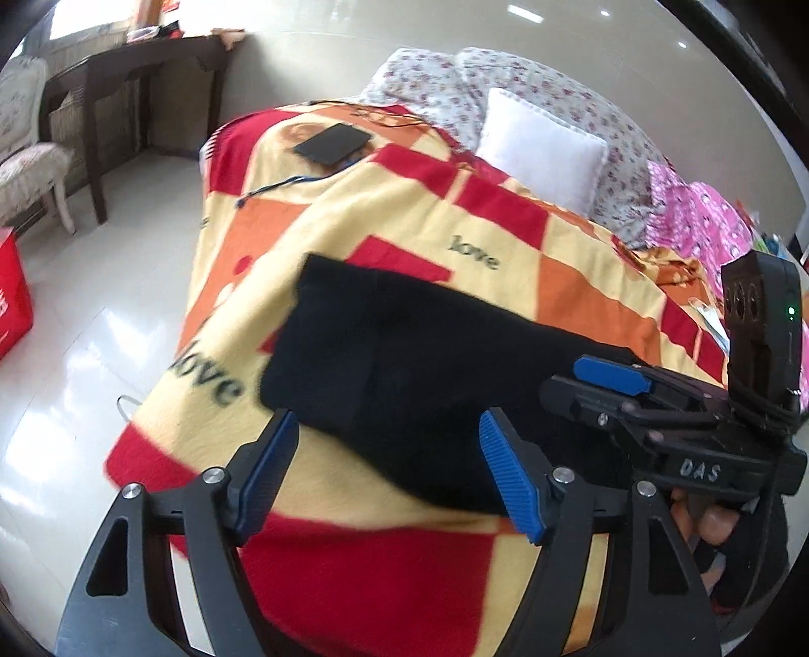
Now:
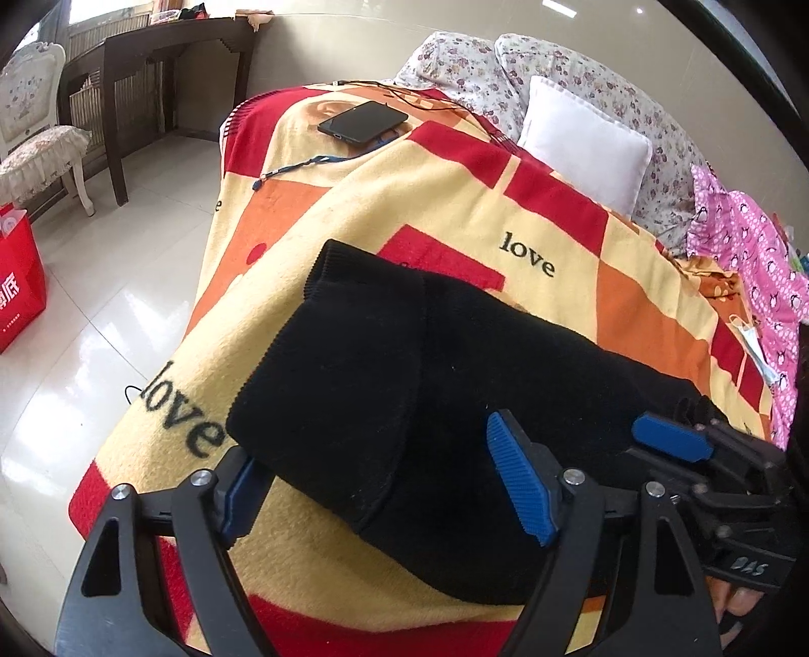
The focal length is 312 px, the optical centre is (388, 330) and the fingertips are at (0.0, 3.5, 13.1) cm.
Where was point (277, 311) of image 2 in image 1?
[270, 309]
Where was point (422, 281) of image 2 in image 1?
[376, 279]
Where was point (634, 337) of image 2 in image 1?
[574, 315]
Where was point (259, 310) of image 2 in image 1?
[256, 308]
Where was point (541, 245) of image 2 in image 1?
[486, 244]
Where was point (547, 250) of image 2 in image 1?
[492, 248]
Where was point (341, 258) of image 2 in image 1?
[317, 266]
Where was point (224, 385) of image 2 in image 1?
[237, 357]
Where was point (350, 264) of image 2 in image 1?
[325, 270]
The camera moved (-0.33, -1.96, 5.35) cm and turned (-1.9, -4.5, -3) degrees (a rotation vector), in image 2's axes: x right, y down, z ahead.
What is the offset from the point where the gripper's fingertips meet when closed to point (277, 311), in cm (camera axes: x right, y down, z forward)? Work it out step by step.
In image 1: (270, 309)
Lens distortion: too large to triangulate
Estimated depth ≈ 14.7 cm
Right of the camera ≈ -5.5 cm
Down from the camera ≈ -0.9 cm
From the fingertips = (right, down, depth) - fingertips = (-5.5, -0.9, 14.7) - (0.0, 3.5, 13.1) = (-5.5, -4.4, 1.6) cm
Would closing now pinch that exact spot? no
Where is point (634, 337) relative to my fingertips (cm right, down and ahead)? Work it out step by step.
In image 1: (574, 315)
Lens distortion: too large to triangulate
Estimated depth ≈ 22.2 cm
Right of the camera ≈ 22.7 cm
Down from the camera ≈ 0.7 cm
From the fingertips = (right, down, depth) - fingertips = (22.7, 0.7, 22.2) - (0.0, 3.5, 13.1) = (22.7, -2.8, 9.1) cm
Would closing now pinch that exact spot? no
